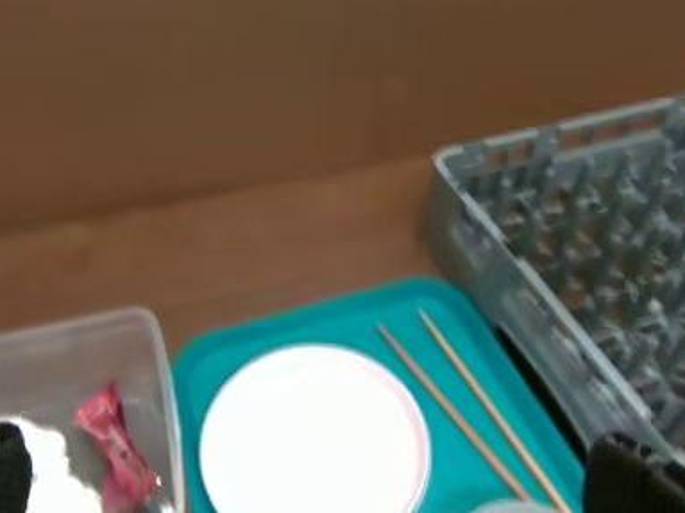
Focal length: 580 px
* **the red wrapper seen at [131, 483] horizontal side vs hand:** Left.
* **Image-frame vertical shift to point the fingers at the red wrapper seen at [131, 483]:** Down.
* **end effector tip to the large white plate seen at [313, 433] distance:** 41.6 centimeters.
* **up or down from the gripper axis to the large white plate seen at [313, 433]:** Down.
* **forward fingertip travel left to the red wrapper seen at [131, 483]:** 23.3 centimeters.
